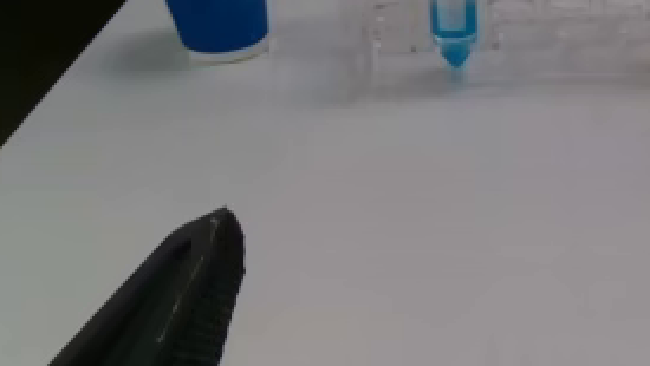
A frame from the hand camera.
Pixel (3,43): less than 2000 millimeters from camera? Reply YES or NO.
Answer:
NO
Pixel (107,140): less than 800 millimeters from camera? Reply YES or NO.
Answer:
YES
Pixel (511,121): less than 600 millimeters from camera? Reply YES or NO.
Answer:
YES
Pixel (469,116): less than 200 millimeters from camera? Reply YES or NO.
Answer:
NO
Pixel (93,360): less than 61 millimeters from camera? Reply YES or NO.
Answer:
NO
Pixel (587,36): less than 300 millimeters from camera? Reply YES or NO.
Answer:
NO
